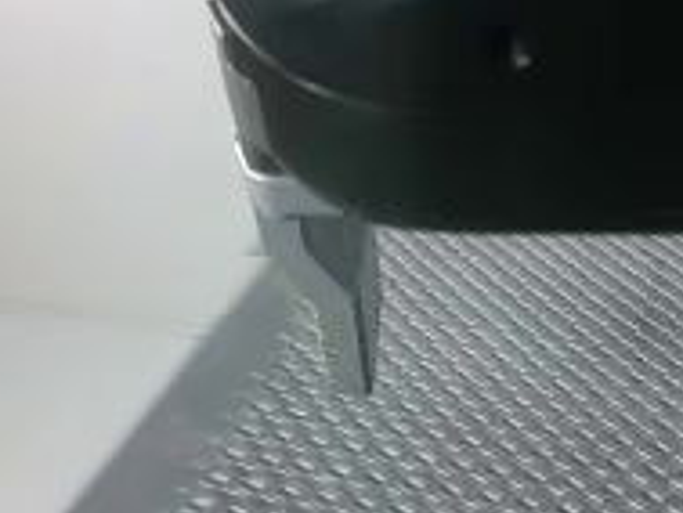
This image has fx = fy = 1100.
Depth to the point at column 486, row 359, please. 0.64m
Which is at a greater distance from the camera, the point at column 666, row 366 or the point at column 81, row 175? the point at column 81, row 175
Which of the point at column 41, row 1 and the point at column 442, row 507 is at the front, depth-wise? the point at column 442, row 507
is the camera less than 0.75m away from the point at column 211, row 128 nope
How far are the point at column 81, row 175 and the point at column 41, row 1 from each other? 0.28m
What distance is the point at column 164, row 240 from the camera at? 1.83m
